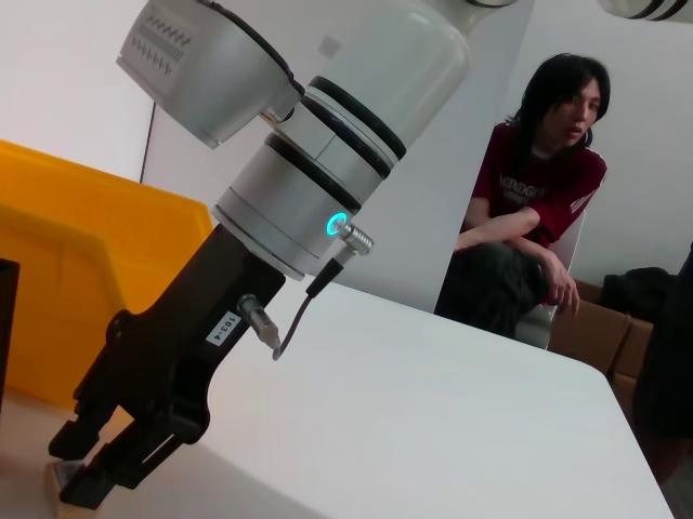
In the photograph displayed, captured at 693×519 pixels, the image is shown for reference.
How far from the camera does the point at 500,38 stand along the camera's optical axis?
0.735 m

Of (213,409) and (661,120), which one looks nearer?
(213,409)

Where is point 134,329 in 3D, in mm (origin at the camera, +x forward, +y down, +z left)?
(320, 32, 99)

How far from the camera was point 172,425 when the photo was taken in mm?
297

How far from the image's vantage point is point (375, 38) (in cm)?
30.9

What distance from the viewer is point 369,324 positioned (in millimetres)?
690

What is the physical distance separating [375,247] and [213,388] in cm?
37.8

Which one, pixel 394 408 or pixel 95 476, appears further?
pixel 394 408

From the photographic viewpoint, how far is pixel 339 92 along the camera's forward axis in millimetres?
303

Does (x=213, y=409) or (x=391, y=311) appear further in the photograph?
(x=391, y=311)

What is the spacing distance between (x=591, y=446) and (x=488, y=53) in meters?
0.432

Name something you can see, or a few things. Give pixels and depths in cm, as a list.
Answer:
- eraser (57,476): 34.4 cm

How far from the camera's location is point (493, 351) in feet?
2.328

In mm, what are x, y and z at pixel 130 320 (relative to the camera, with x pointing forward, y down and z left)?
(327, 29, 103)

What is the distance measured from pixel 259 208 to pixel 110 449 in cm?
13.5

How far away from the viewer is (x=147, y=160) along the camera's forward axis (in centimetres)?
84.5

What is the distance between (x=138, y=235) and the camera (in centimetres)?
50.0

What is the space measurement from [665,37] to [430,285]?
2.330 m
